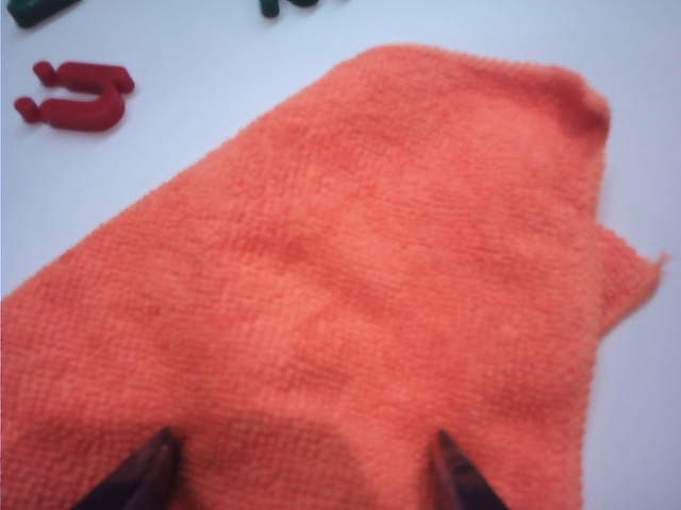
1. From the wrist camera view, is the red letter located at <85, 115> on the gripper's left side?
yes
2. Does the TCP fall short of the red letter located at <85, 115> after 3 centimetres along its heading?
yes
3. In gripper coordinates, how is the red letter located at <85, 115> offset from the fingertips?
6.7 centimetres to the left / 4.7 centimetres up / 7.7 centimetres forward
